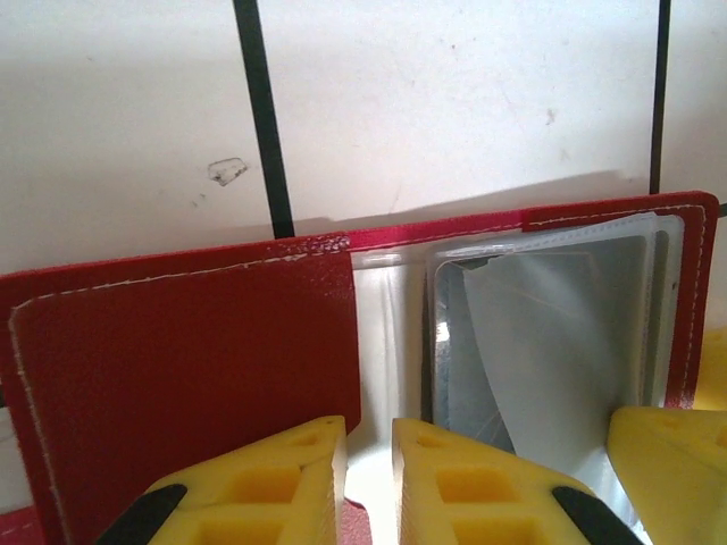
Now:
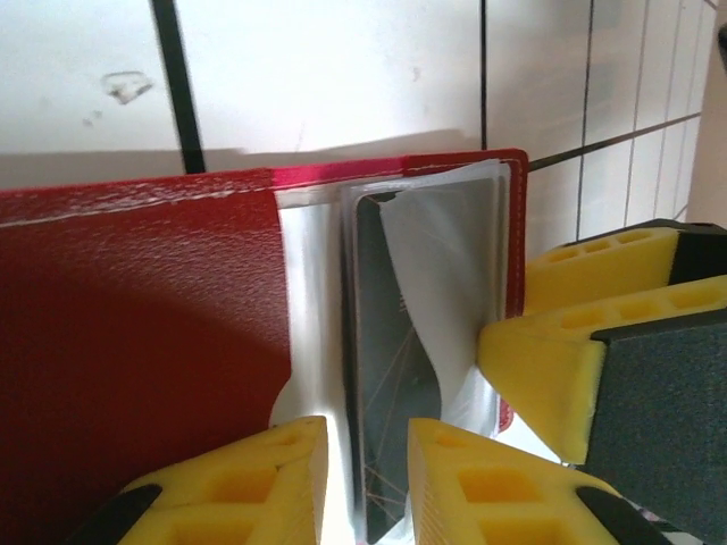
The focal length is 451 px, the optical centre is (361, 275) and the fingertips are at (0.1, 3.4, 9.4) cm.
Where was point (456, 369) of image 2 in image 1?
[565, 448]
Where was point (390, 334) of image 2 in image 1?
[478, 406]
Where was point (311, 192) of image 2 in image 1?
[397, 252]
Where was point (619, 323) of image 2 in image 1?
out of view
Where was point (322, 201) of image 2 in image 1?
[409, 261]
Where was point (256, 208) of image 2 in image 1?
[329, 269]
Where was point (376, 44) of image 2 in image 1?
[496, 93]
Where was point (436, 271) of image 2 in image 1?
[542, 342]
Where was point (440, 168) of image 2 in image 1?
[574, 221]
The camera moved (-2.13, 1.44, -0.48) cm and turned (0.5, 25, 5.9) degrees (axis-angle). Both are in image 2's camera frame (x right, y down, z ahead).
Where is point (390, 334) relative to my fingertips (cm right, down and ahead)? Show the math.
Match in image 1: (478, 406)
Lens distortion: small
With the camera's turn undone = (478, 406) rotated by (-0.5, -25, -5.9) degrees = (291, 405)
Disparity in x = 291 − 390 = -99 px
Pixels from centre = 291 − 361 = -70 px
Depth = (focal length × move right − pixels from centre × move ahead) / disparity = (451 × (-2.13) − (-70) × (-0.48)) / (-99) = (-960.63 − 33.6) / (-99) = -994.23 / (-99) = 10.0 cm
Right of the camera = (x − centre x) × depth / focal length = (390 − 361) × 10.0 / 451 = 0.6 cm
Down from the camera = (y − centre y) × depth / focal length = (334 − 275) × 10.0 / 451 = 1.3 cm
Offset = (right, down, depth) − fingertips = (0.6, 1.3, 10.0) − (0.1, 3.4, 9.4) = (0.5, -2.1, 0.6) cm
Would closing now pinch that exact spot? no
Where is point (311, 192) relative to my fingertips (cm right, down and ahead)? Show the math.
Match in image 1: (397, 252)
Lens distortion: small
With the camera's turn undone = (397, 252) rotated by (-0.5, -25, -5.9) degrees = (191, 262)
Disparity in x = 191 − 311 = -120 px
Pixels from centre = 191 − 361 = -170 px
Depth = (focal length × move right − pixels from centre × move ahead) / disparity = (451 × (-2.13) − (-170) × (-0.48)) / (-120) = (-960.63 − 81.6) / (-120) = -1042.23 / (-120) = 8.7 cm
Right of the camera = (x − centre x) × depth / focal length = (311 − 361) × 8.7 / 451 = -1.0 cm
Down from the camera = (y − centre y) × depth / focal length = (192 − 275) × 8.7 / 451 = -1.6 cm
Offset = (right, down, depth) − fingertips = (-1.0, -1.6, 8.7) − (0.1, 3.4, 9.4) = (-1.1, -5.0, -0.7) cm
Would closing now pinch that exact spot? no
